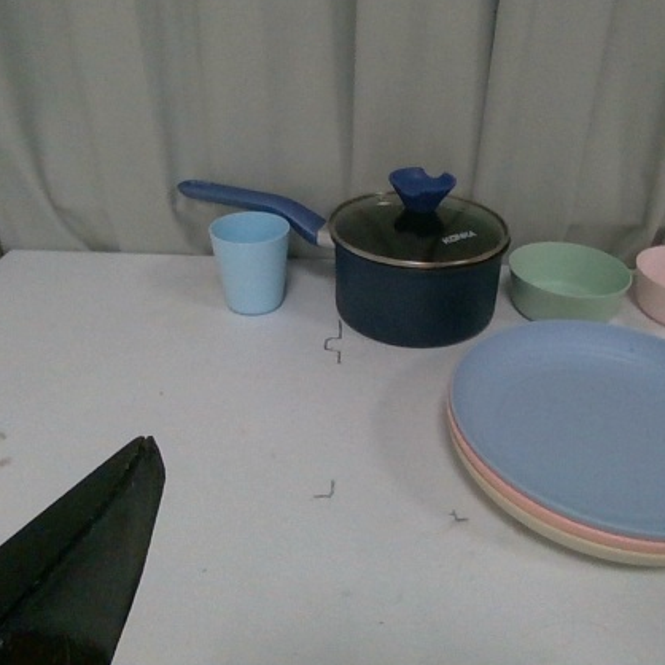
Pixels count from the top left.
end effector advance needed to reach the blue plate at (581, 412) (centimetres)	31
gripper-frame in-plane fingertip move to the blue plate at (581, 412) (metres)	right: 0.17, down: 0.24
